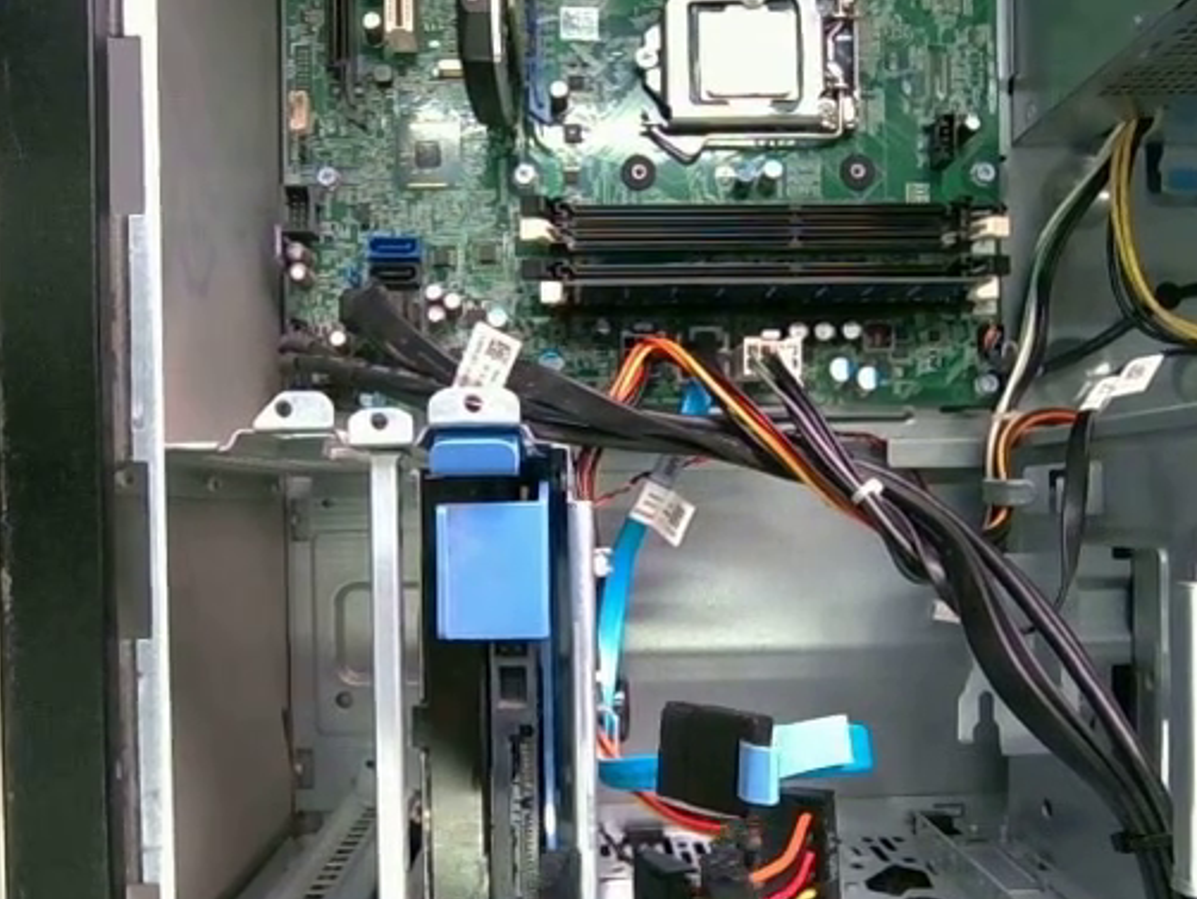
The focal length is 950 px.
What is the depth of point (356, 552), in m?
0.336
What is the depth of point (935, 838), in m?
0.310
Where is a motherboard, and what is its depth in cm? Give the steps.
Pixel: (583, 146)
Opposite edges: (284, 175), (1000, 175)
Apparent size = 1000 - 284 = 716 px
Actual size: about 24.5 cm
Distance = focal length * actual size / apparent size = 950 * 24.5 / 716 = 32.5 cm
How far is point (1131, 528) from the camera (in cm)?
25.3
